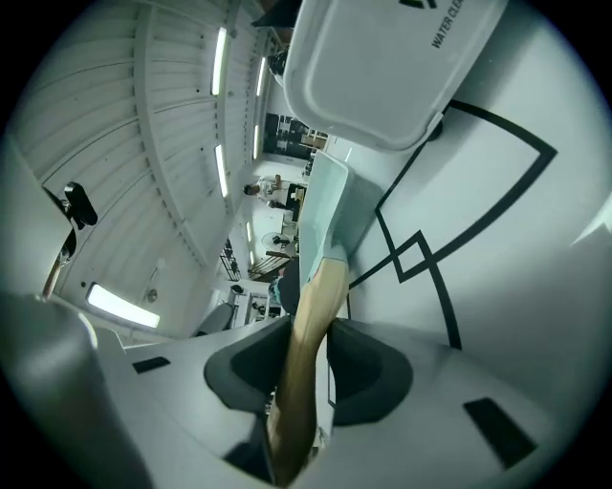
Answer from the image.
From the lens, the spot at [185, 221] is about 219.3 centimeters away.
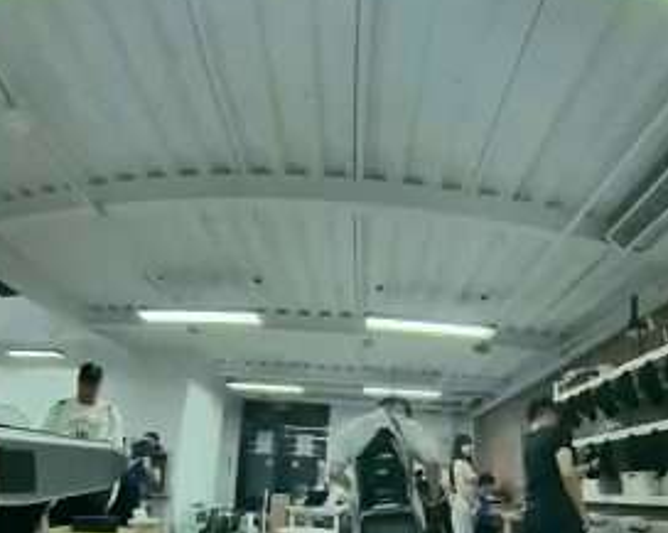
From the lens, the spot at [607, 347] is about 313.6 centimeters away.
